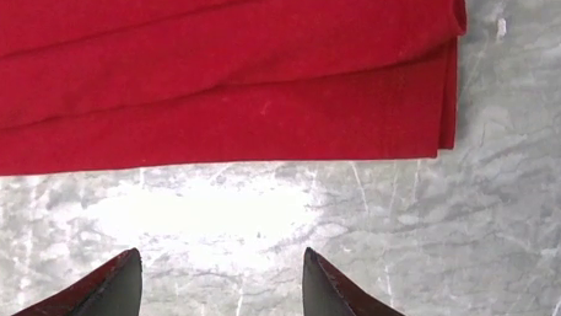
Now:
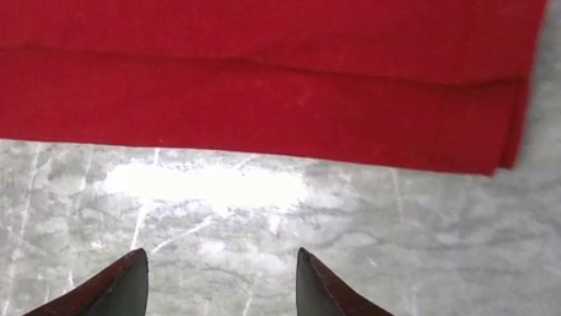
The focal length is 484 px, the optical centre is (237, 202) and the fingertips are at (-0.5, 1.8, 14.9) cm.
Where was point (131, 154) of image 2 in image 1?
[120, 176]
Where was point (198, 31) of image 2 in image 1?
[167, 61]
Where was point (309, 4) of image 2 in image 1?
[260, 26]
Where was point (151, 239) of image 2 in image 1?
[146, 252]
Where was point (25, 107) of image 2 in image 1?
[19, 145]
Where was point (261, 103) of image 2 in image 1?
[229, 117]
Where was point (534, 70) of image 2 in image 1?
[460, 60]
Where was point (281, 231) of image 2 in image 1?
[261, 231]
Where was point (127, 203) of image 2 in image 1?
[120, 222]
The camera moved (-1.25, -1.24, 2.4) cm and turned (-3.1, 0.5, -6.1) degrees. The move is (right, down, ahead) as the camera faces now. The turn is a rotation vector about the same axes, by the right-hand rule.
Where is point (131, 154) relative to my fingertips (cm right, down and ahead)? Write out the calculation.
In image 1: (120, 176)
Lens distortion: small
With the camera's turn undone = (120, 176) rotated by (3.1, -0.5, 6.1) degrees = (120, 137)
Parallax in y = 137 − 154 = -17 px
Pixels from centre = 137 − 202 = -65 px
Depth = (focal length × move down − pixels from centre × move ahead) / parallax = (484 × (-1.24) − (-65) × 2.4) / (-17) = (-600.16 − (-156)) / (-17) = -444.16 / (-17) = 26.1 cm
Right of the camera = (x − centre x) × depth / focal length = (131 − 237) × 26.1 / 484 = -5.7 cm
Down from the camera = (y − centre y) × depth / focal length = (154 − 202) × 26.1 / 484 = -2.6 cm
Offset = (right, down, depth) − fingertips = (-5.7, -2.6, 26.1) − (-0.5, 1.8, 14.9) = (-5.2, -4.4, 11.2) cm
Would closing now pinch that exact spot? no
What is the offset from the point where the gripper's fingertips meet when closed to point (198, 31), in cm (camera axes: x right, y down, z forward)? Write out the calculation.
In image 1: (167, 61)
Lens distortion: small
With the camera's turn undone = (167, 61) rotated by (3.1, -0.5, 6.1) degrees = (178, 25)
Parallax in x = 178 − 198 = -20 px
Pixels from centre = 178 − 237 = -59 px
Depth = (focal length × move right − pixels from centre × move ahead) / parallax = (484 × (-1.25) − (-59) × 2.4) / (-20) = (-605 − (-141.6)) / (-20) = -463.4 / (-20) = 23.2 cm
Right of the camera = (x − centre x) × depth / focal length = (198 − 237) × 23.2 / 484 = -1.9 cm
Down from the camera = (y − centre y) × depth / focal length = (31 − 202) × 23.2 / 484 = -8.2 cm
Offset = (right, down, depth) − fingertips = (-1.9, -8.2, 23.2) − (-0.5, 1.8, 14.9) = (-1.4, -10.0, 8.3) cm
Would closing now pinch that exact spot? no
